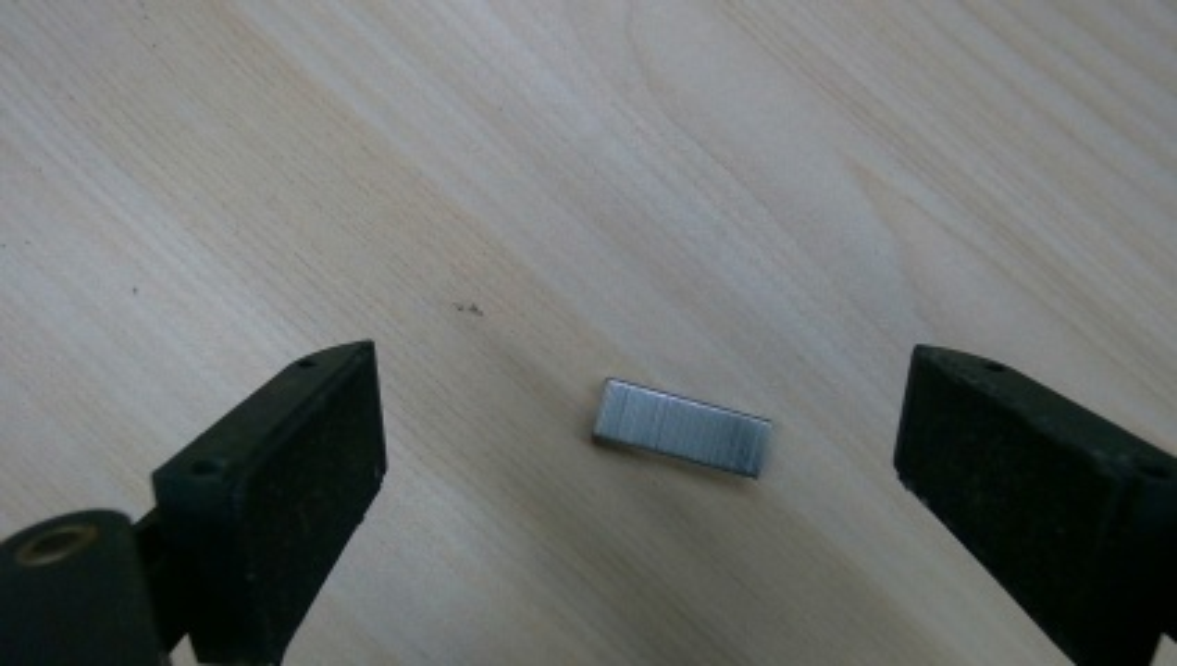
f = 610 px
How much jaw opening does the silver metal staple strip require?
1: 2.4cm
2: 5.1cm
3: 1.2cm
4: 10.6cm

3

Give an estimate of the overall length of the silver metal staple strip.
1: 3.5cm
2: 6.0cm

1

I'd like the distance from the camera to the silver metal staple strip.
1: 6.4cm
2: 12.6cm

2

